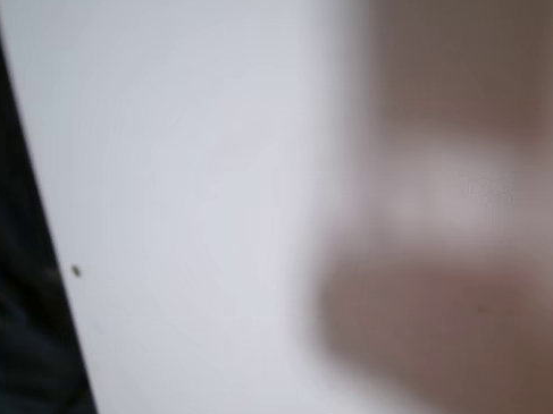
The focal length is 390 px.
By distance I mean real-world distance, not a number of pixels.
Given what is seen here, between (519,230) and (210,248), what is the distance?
10.8cm

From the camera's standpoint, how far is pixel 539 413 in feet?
0.344

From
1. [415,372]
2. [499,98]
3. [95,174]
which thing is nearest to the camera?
[499,98]

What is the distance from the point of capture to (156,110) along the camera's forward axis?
5.89 inches

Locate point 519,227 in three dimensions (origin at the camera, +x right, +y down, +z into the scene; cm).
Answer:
(5.9, 0.5, 9.4)

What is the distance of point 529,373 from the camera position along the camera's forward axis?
10.3 cm

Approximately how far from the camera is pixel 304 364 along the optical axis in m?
0.151

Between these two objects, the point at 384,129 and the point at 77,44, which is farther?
the point at 77,44

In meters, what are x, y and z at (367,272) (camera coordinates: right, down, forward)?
(0.029, 0.021, 0.122)

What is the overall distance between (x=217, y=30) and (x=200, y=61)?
1.2cm

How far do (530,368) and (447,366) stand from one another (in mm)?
22

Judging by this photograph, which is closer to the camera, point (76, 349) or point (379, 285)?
point (379, 285)

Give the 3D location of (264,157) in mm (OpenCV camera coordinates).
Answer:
(-4, -16, 129)

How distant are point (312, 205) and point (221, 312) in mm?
72

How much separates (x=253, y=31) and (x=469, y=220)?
0.262 ft

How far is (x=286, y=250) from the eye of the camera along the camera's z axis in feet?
0.449

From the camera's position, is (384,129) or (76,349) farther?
(76,349)

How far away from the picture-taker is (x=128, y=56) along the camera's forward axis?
0.486 feet

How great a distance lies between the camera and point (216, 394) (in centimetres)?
19.1

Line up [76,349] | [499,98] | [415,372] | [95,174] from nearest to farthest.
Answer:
[499,98] < [415,372] < [95,174] < [76,349]

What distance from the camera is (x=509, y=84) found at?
8.7 centimetres

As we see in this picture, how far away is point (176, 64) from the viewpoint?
0.137 m

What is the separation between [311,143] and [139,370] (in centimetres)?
18.1
